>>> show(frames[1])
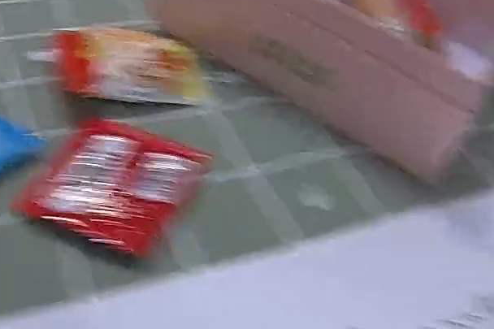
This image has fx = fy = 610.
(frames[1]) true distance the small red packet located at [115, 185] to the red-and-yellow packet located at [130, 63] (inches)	3.5
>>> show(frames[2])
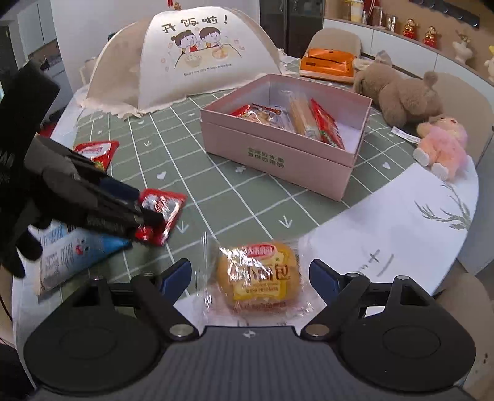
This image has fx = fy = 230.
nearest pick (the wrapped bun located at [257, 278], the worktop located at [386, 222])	wrapped bun
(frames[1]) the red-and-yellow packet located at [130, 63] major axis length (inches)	3.3
